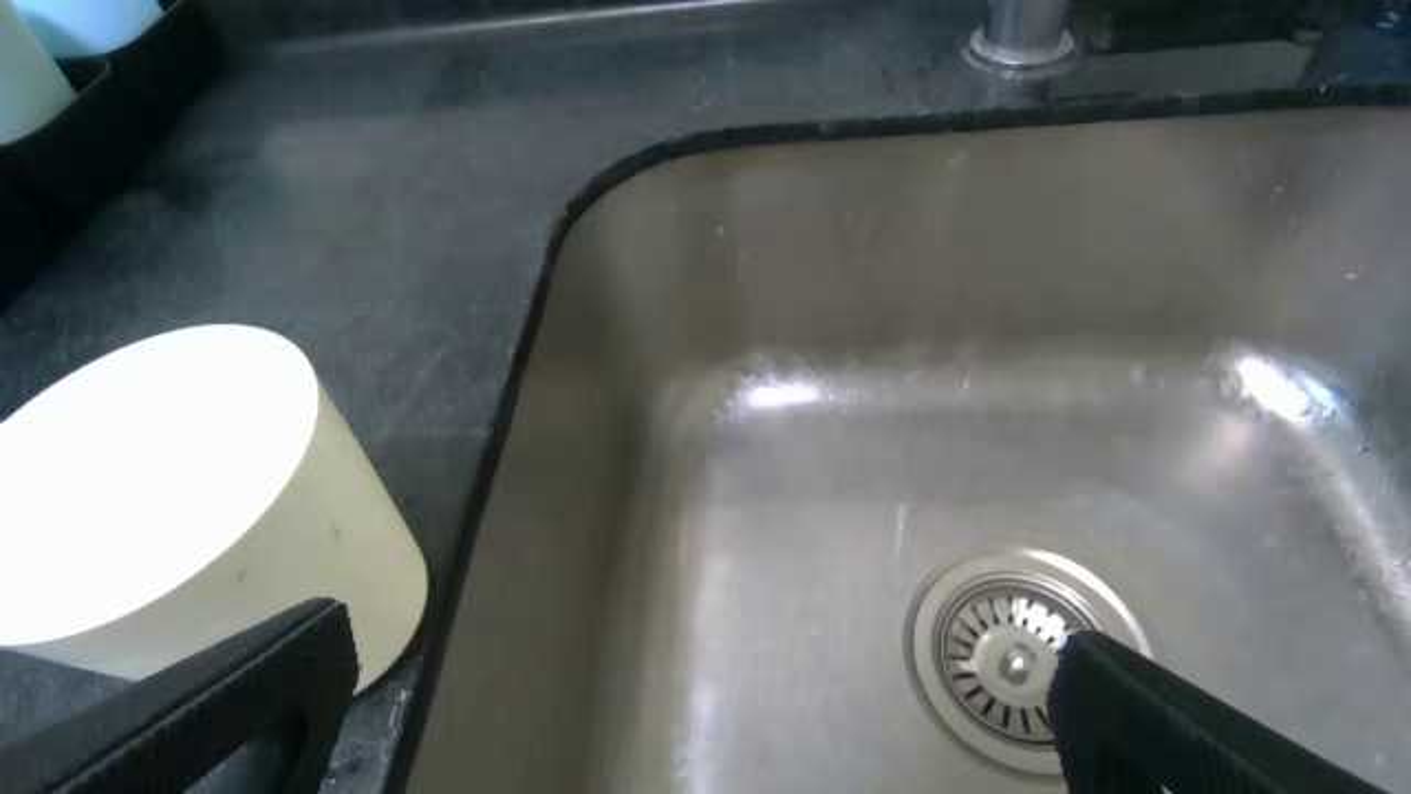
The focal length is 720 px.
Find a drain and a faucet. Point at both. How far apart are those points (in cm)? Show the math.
Drain: pixel (1002, 607), depth ≈ 38.6 cm
Faucet: pixel (1021, 43), depth ≈ 36.1 cm
Gap in the image plane ≈ 29.1 cm
Depth gap = 38.6 − 36.1 = 2.5 cm
Distance = √(gap in the image plane² + depth gap²) = √(29.1² + 2.5²) = 29.2 cm
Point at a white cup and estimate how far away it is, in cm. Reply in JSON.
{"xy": [199, 510], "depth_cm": 14.0}
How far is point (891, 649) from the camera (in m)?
0.380
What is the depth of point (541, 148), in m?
0.362
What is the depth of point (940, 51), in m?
0.383
